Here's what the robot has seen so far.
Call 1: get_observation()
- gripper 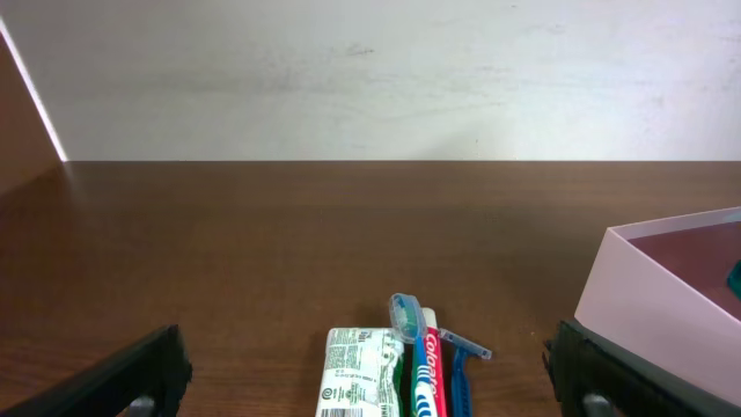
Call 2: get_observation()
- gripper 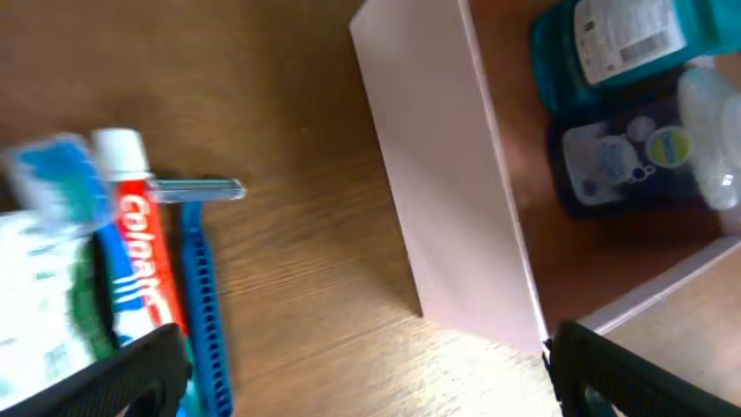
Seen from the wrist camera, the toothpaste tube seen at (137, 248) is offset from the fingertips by 3.8 inches to the left.
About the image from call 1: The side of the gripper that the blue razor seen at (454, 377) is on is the right.
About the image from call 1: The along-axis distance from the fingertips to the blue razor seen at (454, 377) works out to 4.6 inches.
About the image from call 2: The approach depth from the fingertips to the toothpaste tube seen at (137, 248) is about 2.4 inches.
